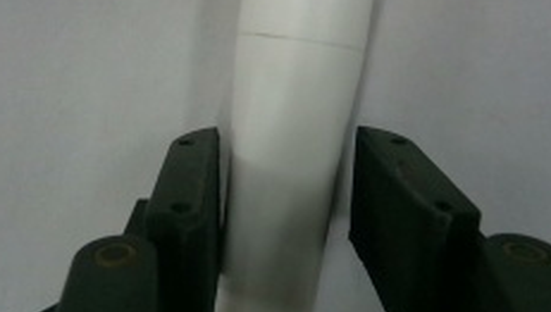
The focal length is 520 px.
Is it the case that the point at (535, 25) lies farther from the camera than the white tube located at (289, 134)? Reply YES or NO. YES
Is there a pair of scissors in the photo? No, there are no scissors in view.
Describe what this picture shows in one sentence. Two dark gripper fingers sit on either side of a smooth white tube-like object with a thin line across it, against a plain pale surface.
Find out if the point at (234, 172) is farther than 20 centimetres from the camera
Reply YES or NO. NO
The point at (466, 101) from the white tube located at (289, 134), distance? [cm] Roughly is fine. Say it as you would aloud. six centimetres
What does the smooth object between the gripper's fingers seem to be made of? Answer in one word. Plastic
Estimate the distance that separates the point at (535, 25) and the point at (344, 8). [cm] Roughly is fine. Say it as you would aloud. six centimetres
